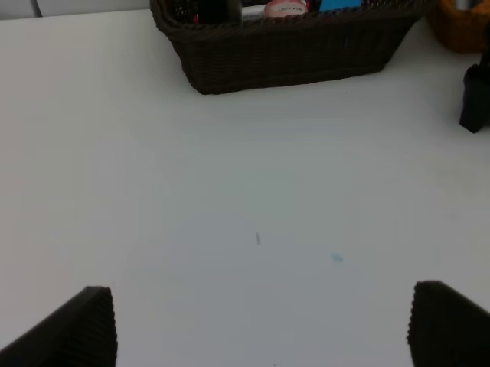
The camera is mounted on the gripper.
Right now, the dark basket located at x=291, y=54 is 40.2 centimetres from the gripper tips.
